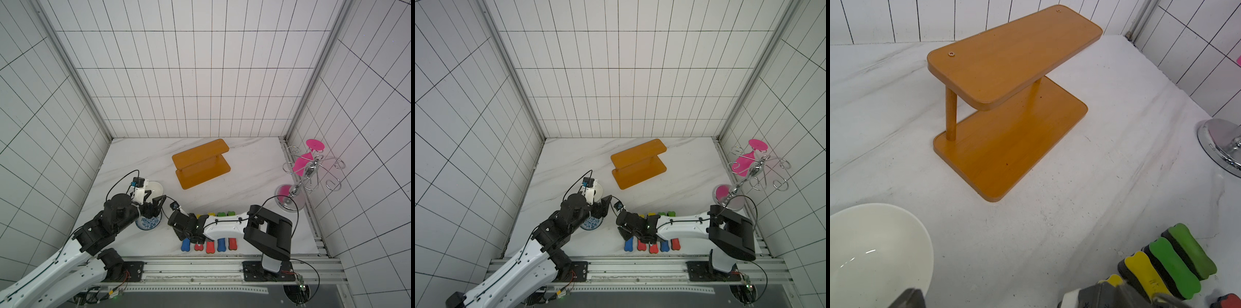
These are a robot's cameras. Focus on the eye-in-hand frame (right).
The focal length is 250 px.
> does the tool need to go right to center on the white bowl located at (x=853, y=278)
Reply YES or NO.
NO
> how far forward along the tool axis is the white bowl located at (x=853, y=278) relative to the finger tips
4.5 in in the pointing direction.
